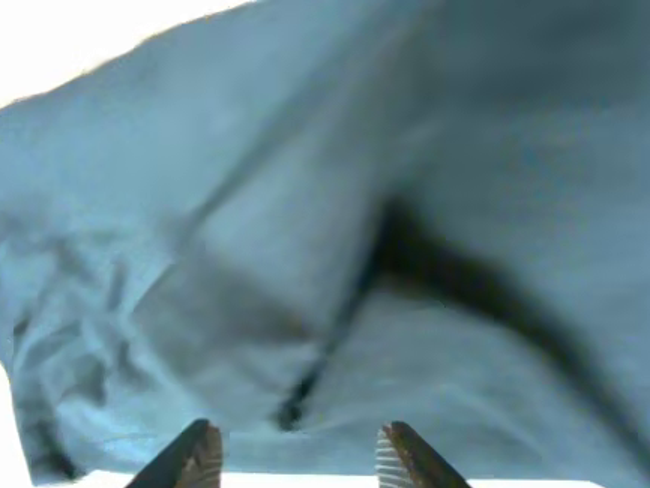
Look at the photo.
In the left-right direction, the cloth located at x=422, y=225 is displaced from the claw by 2 in right.
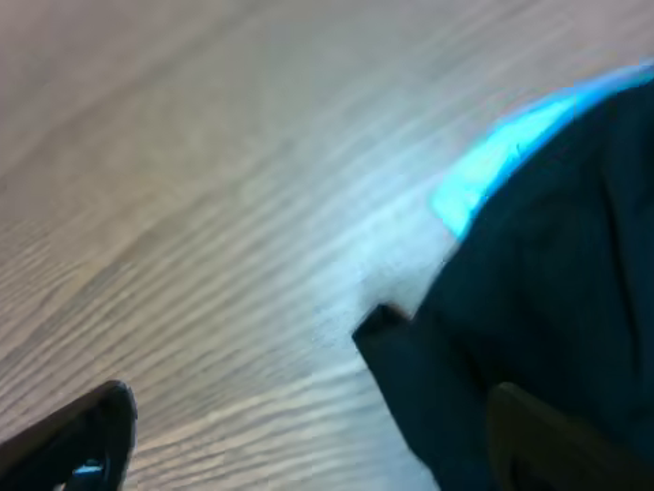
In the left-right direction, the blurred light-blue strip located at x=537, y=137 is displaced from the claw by 4 in right.
